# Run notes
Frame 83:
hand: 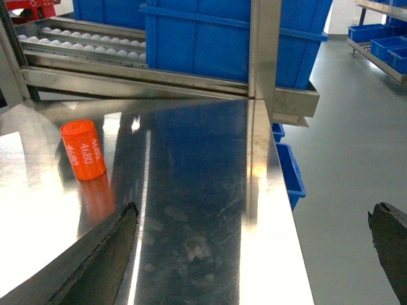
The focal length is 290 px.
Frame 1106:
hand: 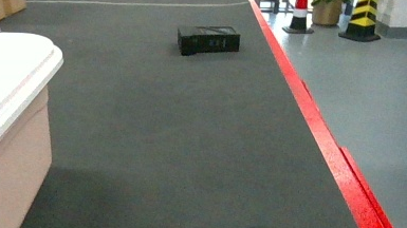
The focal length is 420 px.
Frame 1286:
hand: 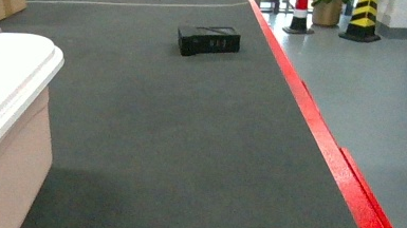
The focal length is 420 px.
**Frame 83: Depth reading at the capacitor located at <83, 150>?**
42.1 cm

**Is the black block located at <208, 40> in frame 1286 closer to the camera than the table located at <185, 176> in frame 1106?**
no

